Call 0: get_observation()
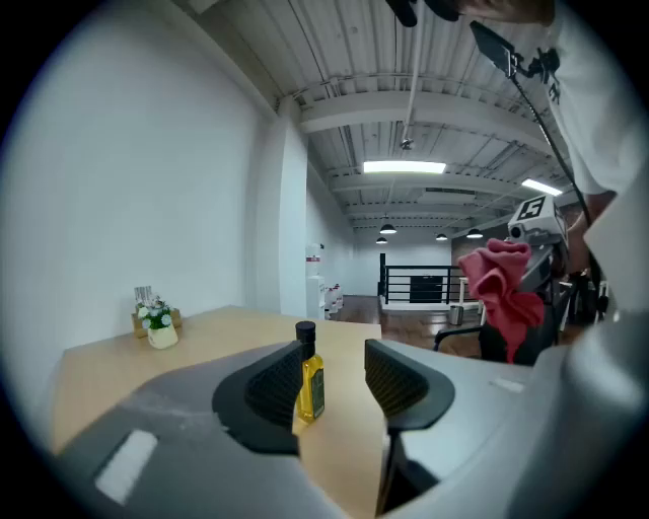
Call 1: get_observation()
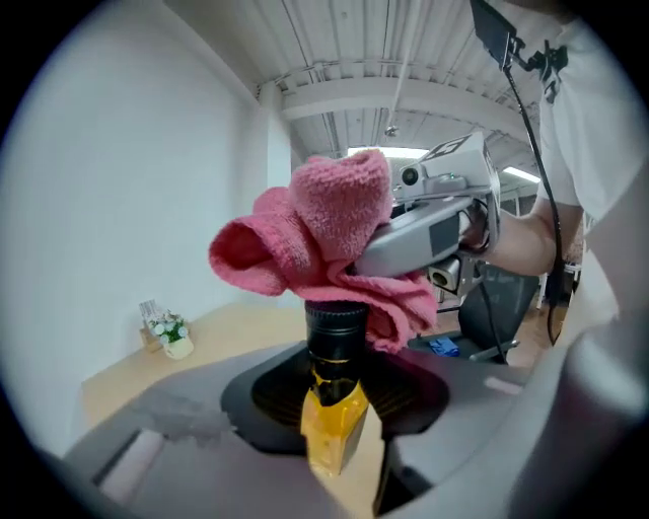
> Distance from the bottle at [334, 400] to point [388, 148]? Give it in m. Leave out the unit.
2.37
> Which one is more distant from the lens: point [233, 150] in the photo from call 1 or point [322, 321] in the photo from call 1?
point [233, 150] in the photo from call 1
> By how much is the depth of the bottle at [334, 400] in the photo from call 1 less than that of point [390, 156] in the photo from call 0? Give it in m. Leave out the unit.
2.26
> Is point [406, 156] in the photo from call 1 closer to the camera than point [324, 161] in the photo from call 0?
Yes.
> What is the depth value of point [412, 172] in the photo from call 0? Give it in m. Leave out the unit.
2.66
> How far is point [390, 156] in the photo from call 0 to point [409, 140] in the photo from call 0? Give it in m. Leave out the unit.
1.14
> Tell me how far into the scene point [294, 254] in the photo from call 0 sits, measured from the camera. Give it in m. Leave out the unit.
1.43
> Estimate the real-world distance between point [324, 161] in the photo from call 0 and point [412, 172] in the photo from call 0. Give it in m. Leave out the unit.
1.80
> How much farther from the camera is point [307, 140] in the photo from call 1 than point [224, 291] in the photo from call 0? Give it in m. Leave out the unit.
1.30
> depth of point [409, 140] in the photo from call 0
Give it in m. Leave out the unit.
1.34
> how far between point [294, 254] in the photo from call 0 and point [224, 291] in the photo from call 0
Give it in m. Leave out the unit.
0.69
